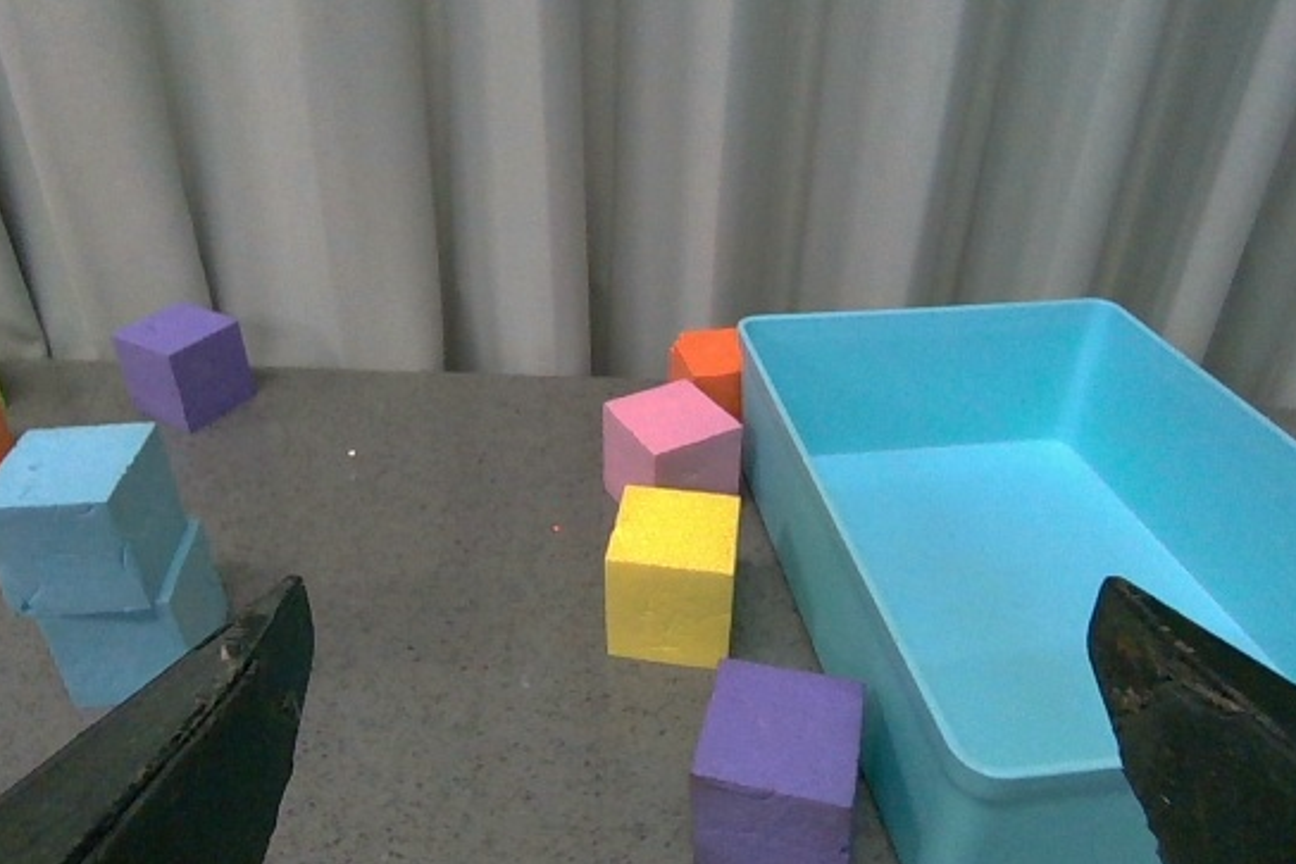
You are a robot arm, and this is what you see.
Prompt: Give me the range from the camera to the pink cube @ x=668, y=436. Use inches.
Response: 20.2 inches.

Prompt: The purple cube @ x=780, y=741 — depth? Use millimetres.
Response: 342 millimetres.

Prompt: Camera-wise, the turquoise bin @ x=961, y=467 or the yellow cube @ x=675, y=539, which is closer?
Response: The yellow cube.

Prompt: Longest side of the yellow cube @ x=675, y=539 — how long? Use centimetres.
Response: 8.1 centimetres.

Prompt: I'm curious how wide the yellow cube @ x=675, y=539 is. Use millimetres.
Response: 56 millimetres.

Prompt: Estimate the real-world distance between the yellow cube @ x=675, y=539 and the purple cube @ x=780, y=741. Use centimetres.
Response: 11.2 centimetres.

